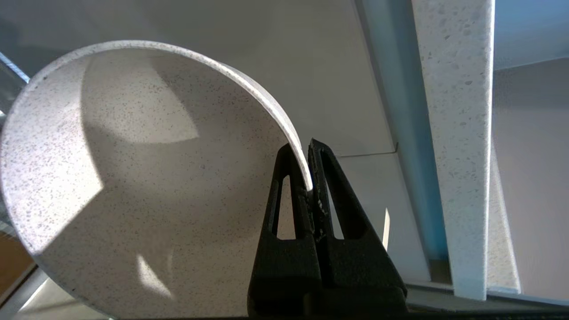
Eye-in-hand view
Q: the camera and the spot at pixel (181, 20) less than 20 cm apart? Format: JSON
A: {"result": false}
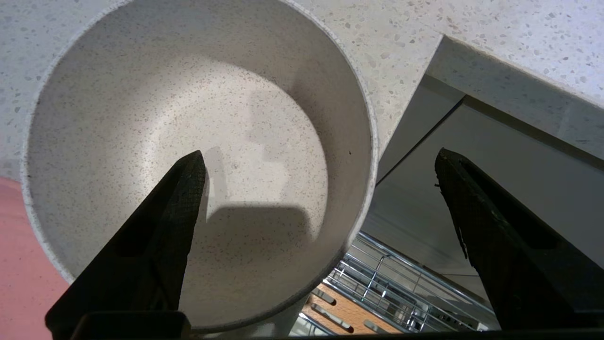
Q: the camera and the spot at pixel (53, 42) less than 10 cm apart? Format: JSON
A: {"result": false}
